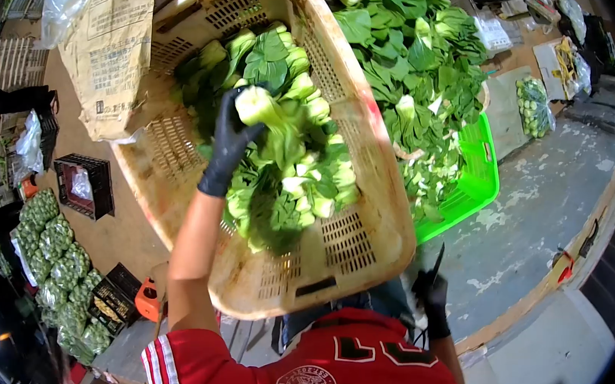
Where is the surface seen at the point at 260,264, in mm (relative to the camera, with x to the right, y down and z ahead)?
(-137, 216, 659)

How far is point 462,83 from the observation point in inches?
23.40

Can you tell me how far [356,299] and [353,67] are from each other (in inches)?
16.96

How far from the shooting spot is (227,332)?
44.41 inches

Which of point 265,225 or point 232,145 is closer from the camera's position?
point 232,145

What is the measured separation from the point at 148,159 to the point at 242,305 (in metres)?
0.417

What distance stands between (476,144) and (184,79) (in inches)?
49.69

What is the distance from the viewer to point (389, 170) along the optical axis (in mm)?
370

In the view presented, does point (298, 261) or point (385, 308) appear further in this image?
point (298, 261)

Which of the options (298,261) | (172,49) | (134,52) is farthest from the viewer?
(298,261)

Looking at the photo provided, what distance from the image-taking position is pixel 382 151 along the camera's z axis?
0.357 m

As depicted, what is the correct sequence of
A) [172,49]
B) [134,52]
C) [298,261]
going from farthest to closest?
[298,261]
[172,49]
[134,52]

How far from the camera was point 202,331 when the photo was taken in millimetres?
217

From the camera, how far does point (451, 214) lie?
1.011m

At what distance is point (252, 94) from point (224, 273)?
44.5cm

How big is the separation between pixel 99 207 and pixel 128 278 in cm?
74.8

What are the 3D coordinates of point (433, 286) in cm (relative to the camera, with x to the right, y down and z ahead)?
(25.9, 19.4, 39.8)

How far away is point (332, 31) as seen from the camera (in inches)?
11.55

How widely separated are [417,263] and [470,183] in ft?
1.749

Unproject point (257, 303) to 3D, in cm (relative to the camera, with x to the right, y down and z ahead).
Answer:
(-12.2, 27.8, 52.6)

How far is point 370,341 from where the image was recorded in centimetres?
24.4

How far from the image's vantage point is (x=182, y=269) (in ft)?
1.031
